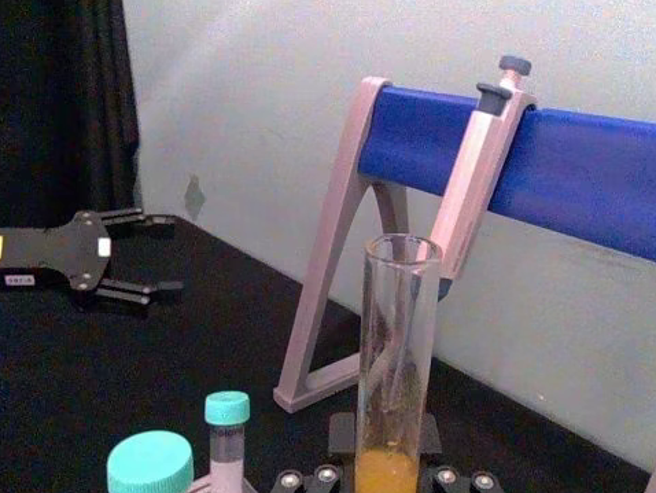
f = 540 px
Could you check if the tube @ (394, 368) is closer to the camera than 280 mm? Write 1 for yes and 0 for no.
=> 1
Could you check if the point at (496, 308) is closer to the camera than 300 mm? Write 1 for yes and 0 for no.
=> 0
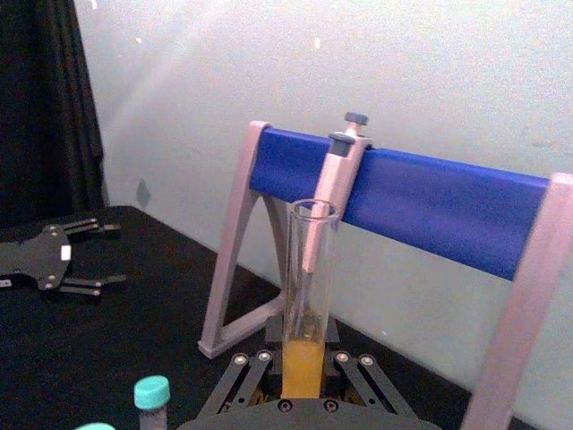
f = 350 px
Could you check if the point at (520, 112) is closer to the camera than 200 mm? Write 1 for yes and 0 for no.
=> 0
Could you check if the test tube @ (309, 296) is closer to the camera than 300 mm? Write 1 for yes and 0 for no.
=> 1
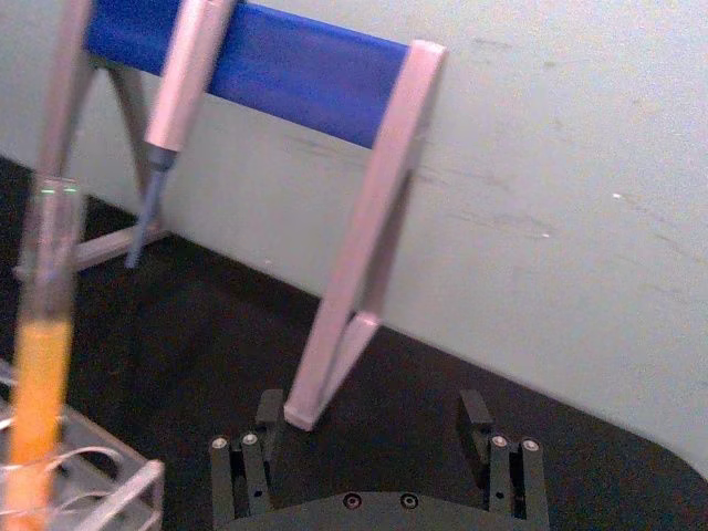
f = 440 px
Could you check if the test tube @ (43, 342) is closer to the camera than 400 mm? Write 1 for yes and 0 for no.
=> 1
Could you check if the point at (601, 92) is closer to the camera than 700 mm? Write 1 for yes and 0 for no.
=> 1
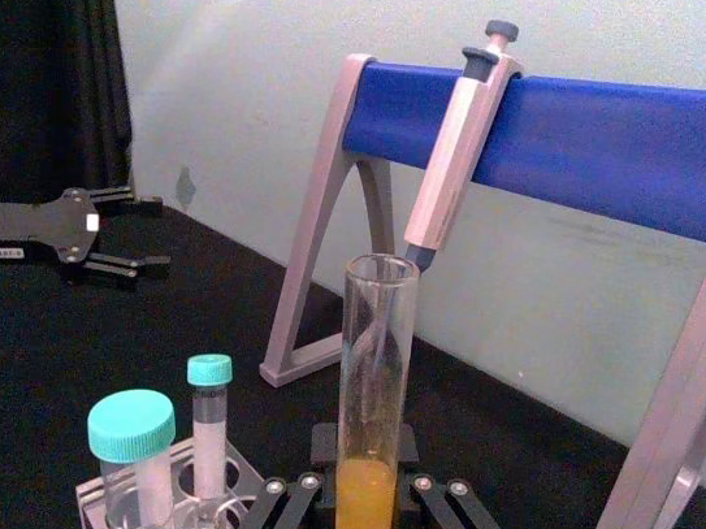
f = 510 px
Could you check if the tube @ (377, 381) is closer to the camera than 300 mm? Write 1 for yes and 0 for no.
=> 1
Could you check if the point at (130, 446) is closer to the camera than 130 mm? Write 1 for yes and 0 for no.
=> 0
